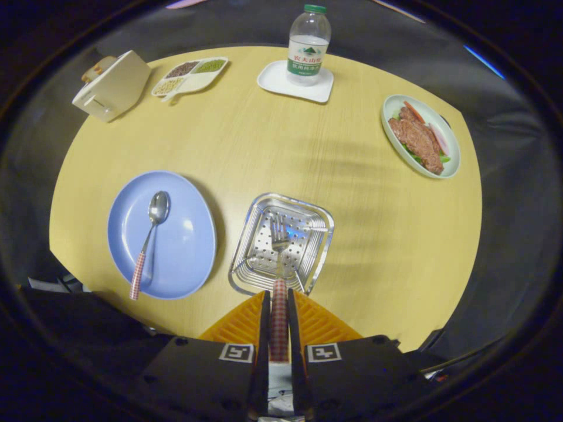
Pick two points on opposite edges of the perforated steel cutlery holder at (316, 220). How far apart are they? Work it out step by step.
Actual span ≈ 12.3 cm
Edges: (240, 235), (324, 261)
Span in the image = √((324 - 240)² + (261 - 235)²) = 88 px
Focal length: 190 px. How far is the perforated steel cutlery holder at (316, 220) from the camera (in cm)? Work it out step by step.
Distance = focal length · actual span / span in the image = 190 · 12.3 / 88 = 26.6 cm
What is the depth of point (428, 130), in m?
0.25
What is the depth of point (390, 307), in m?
0.27
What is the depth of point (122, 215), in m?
0.24
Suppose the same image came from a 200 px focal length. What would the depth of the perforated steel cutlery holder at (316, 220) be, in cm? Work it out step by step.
Distance = focal length · actual span / span in the image = 200 · 12.3 / 88 = 28.0 cm
